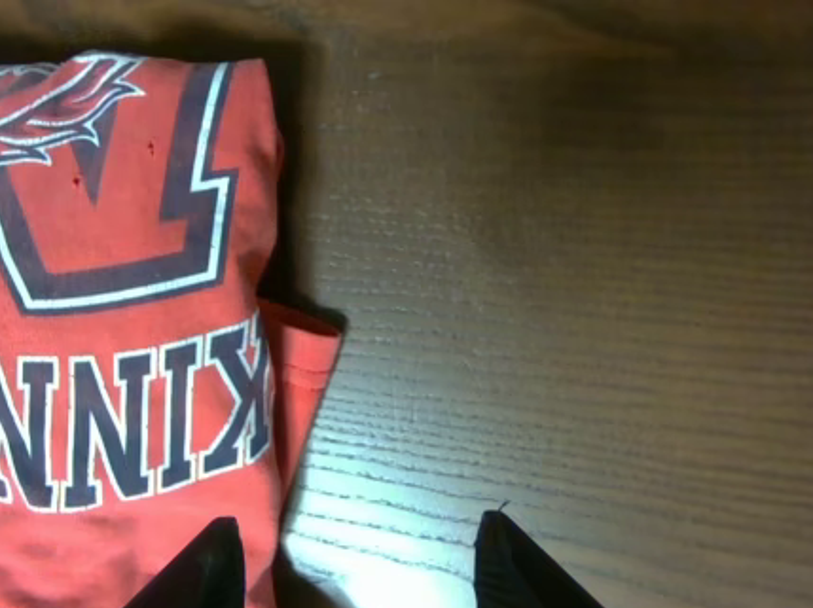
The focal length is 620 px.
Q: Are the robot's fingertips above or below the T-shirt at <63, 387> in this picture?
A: Below.
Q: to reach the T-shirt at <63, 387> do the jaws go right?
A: No
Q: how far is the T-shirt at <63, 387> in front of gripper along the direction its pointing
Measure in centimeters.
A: Roughly 8.1 centimeters.
